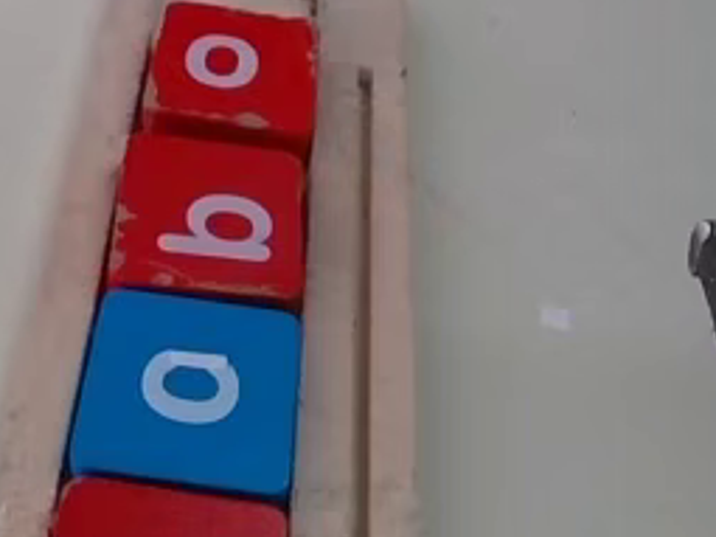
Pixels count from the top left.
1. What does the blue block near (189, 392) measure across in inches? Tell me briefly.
Approximately 1.2 inches.
